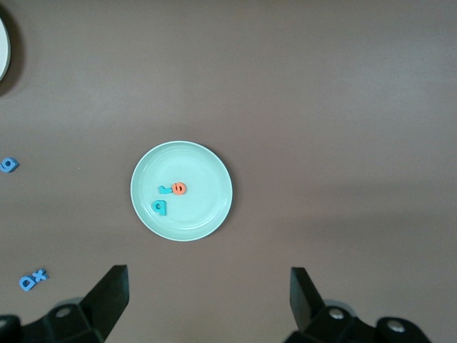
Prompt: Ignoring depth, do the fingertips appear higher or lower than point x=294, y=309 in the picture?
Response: higher

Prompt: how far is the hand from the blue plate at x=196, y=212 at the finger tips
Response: 0.400 meters

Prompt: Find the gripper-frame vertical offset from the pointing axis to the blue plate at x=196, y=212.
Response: 0.066 meters down

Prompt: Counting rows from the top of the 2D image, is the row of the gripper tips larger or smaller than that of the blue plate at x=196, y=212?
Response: larger

